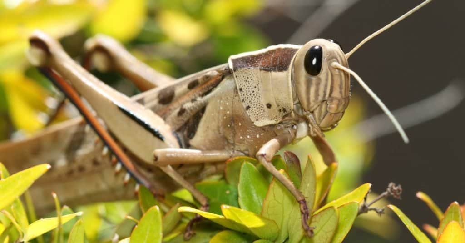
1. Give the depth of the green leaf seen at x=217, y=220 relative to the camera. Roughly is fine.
5 in
